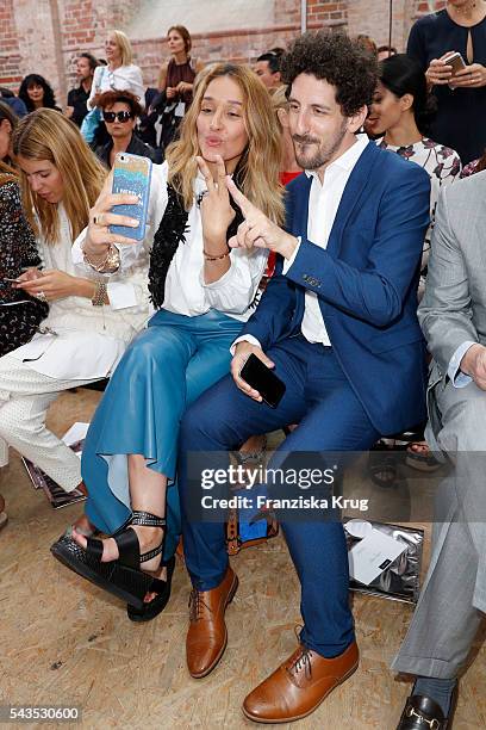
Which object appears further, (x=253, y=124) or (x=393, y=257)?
(x=253, y=124)

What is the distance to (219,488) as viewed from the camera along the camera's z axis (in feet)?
6.59

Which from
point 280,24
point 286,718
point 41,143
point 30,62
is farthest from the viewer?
point 30,62

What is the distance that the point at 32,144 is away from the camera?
244 centimetres

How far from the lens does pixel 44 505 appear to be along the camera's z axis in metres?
2.71

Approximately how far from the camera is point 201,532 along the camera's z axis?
1.96 meters

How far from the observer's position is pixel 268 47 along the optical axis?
6805mm

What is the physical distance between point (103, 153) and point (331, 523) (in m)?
3.53

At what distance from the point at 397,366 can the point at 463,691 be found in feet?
2.86

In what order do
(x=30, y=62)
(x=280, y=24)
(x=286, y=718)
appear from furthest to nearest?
(x=30, y=62) > (x=280, y=24) > (x=286, y=718)

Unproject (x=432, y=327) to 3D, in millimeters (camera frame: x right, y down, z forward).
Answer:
(512, -101, 1823)

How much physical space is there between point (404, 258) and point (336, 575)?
858 mm

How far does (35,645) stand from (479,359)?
4.89 ft

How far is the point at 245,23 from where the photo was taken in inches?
270

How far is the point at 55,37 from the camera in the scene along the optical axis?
25.5ft

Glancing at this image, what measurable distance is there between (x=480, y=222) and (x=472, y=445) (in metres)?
0.59

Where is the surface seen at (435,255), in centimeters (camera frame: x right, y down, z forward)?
(53, -30, 188)

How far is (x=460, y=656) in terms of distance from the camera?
63.8 inches

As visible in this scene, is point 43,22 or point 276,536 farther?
point 43,22

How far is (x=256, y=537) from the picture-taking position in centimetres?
240

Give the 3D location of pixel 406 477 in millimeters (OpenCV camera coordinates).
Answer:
(668, 459, 2758)

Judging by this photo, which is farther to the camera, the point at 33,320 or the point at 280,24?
the point at 280,24

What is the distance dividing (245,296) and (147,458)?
1.97 ft
